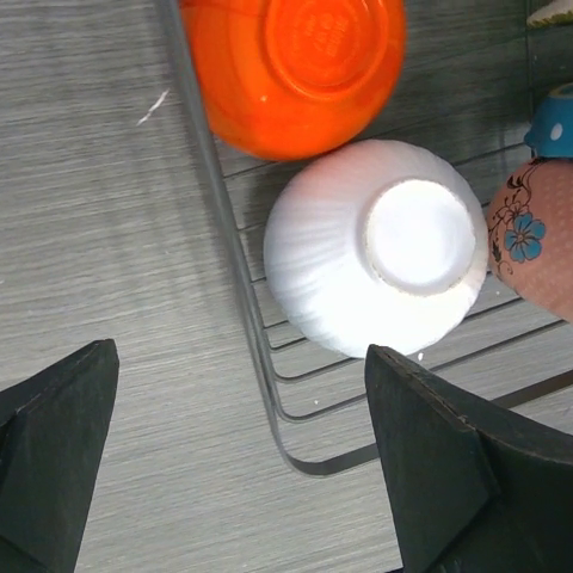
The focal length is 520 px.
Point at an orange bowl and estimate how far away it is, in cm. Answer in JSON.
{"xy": [299, 59], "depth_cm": 21.0}
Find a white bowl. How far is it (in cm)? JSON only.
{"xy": [376, 227], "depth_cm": 21.5}
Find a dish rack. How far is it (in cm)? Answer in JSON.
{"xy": [275, 340], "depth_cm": 33.3}
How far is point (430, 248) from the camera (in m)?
0.221
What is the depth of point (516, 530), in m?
0.066
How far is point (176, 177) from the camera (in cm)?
28.9
